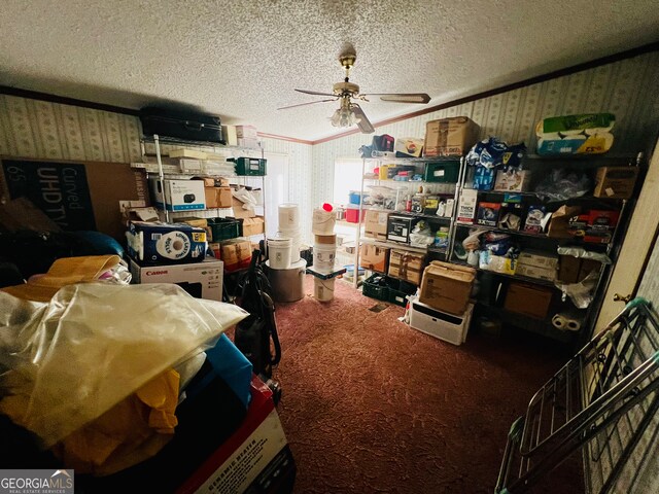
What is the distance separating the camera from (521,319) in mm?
2727

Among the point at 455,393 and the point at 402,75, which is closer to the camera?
the point at 455,393

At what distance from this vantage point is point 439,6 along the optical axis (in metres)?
1.46

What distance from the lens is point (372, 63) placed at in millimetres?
2039

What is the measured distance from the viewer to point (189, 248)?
228cm

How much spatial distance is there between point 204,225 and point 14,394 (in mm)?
2492

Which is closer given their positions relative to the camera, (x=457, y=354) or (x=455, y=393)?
(x=455, y=393)

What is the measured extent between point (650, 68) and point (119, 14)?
356cm

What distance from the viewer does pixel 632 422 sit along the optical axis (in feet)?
3.66

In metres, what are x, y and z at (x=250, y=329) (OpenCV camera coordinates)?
(-0.50, 0.53, 1.65)

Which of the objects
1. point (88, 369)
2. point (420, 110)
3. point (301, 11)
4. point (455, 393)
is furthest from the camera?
point (420, 110)

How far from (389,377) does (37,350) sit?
6.44ft

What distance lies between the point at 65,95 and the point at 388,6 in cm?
280

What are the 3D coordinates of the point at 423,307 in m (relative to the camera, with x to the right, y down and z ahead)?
(0.93, 0.59, 2.56)

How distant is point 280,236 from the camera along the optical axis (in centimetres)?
311

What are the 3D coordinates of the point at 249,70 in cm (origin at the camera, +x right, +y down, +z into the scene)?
(-63, -140, 205)

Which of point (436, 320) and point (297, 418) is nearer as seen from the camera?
point (297, 418)

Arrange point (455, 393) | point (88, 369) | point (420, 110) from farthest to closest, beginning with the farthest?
point (420, 110) > point (455, 393) > point (88, 369)

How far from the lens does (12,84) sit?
2066 millimetres

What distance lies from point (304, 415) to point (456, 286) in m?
1.64

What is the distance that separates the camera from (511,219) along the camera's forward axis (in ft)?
7.87

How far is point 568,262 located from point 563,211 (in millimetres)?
441

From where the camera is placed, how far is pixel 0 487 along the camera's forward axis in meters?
0.49
